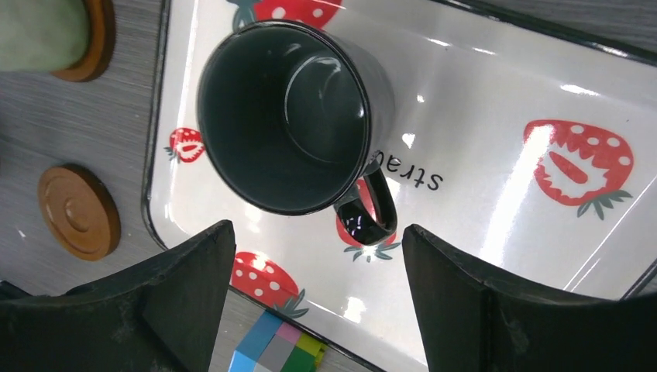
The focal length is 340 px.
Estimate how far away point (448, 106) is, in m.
0.21
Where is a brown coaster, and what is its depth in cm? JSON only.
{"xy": [76, 203], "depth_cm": 35.7}
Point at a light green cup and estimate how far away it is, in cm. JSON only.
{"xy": [44, 25], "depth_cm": 24.4}
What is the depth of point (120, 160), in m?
0.33
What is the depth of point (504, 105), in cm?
19.7
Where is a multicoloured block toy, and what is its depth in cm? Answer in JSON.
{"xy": [276, 349], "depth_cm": 26.6}
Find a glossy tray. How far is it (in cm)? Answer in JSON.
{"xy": [518, 156], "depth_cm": 20.2}
